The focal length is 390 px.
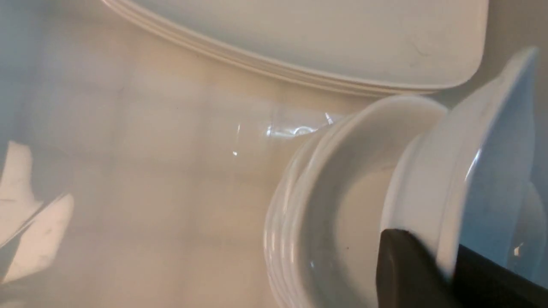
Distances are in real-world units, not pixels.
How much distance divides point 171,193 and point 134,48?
0.09m

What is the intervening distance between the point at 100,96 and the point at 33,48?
4.1 centimetres

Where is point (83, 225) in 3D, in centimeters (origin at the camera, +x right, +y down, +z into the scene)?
(-10.2, 3.6, 20.6)

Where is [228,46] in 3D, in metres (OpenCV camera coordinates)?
(-0.024, -0.058, 0.200)

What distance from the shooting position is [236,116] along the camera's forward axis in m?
0.23

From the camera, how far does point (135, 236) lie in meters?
0.21

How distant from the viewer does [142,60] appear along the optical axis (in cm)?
22.3

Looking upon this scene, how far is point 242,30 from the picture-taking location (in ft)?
0.69

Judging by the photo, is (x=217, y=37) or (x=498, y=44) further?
(x=498, y=44)

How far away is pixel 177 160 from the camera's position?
0.22m

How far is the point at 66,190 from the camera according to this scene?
205mm

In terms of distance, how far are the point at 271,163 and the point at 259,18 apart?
84mm

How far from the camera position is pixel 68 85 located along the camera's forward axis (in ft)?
0.69

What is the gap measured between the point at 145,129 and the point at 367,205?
0.428 feet

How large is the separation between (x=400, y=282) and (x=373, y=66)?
16.4 centimetres

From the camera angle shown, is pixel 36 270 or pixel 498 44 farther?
pixel 498 44

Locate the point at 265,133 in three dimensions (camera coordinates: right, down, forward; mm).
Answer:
(-6, -15, 235)

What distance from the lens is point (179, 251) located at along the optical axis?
21.9 cm

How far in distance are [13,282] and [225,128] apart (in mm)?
135

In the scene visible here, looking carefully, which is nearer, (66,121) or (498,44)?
(66,121)

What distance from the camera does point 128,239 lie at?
0.21m
